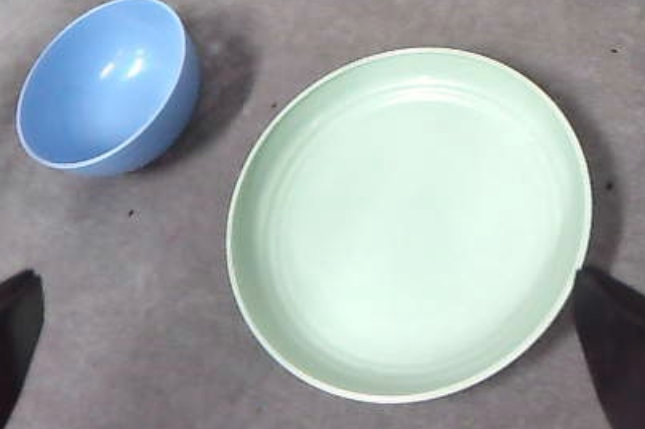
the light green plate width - 19.3 cm.
